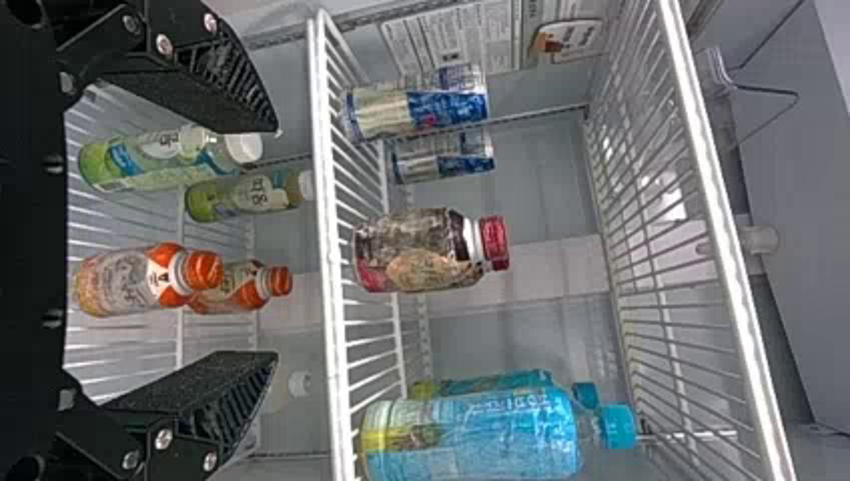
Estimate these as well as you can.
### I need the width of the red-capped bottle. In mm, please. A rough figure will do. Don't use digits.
Sixty-eight millimetres.

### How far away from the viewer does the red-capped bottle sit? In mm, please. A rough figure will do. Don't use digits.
Three hundred sixty millimetres.

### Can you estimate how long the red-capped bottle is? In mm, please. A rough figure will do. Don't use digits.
One hundred thirty millimetres.

